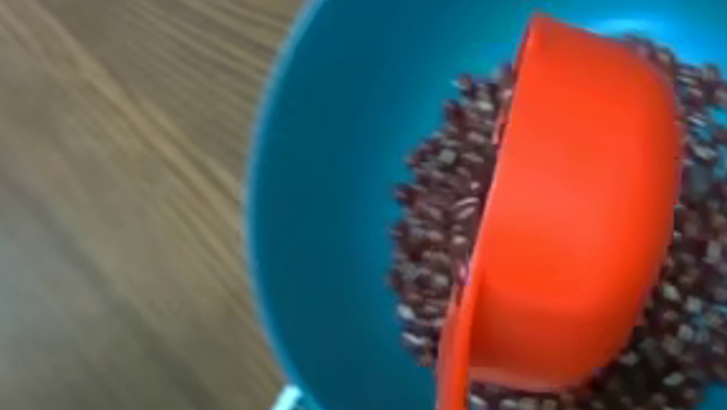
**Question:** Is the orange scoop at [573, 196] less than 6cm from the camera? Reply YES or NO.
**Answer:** NO

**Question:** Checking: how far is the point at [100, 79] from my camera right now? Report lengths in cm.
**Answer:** 42.2cm

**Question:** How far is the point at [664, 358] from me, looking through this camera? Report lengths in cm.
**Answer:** 21.0cm

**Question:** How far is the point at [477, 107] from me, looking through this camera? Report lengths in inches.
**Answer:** 10.1in

